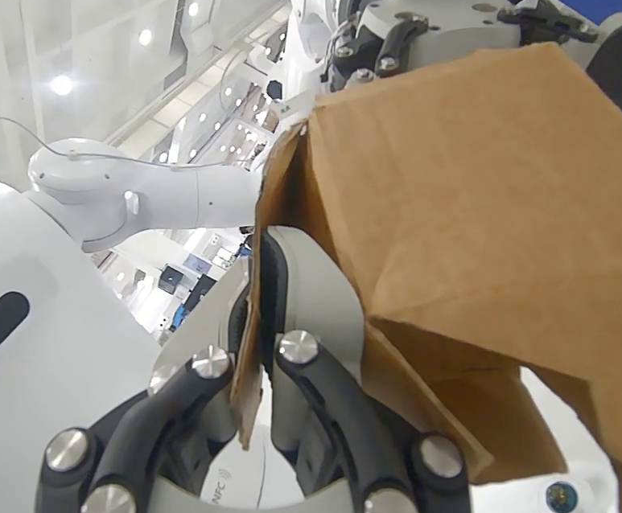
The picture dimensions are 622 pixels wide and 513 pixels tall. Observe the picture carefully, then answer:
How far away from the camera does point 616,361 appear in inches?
3.29

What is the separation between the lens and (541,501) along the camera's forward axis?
0.60 m

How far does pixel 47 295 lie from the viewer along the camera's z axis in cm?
28.0

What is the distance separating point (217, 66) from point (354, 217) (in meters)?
7.06

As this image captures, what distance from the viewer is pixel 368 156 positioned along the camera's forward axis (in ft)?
0.38

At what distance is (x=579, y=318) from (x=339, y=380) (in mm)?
50

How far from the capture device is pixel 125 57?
4888 millimetres

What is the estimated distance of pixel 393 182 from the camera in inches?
4.38

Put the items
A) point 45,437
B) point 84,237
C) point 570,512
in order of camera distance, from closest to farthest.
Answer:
1. point 45,437
2. point 84,237
3. point 570,512

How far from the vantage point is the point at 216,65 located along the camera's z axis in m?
6.27

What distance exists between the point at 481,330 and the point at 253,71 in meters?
6.94

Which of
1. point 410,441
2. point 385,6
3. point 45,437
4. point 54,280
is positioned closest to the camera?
point 410,441

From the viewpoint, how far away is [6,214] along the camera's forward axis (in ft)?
0.93

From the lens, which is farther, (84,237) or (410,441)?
(84,237)

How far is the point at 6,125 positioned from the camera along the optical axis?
149.28 inches

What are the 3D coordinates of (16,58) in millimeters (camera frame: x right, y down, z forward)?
(-3028, -2093, 3541)

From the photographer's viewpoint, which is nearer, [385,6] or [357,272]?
[357,272]

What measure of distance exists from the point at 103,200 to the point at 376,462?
45.6 centimetres

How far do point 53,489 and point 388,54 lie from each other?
19.5cm

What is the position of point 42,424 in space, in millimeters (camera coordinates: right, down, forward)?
(-193, 126, 249)

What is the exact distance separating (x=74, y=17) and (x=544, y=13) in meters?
5.36

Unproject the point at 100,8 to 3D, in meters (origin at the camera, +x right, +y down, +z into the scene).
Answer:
(-2.418, -2.947, 4.193)
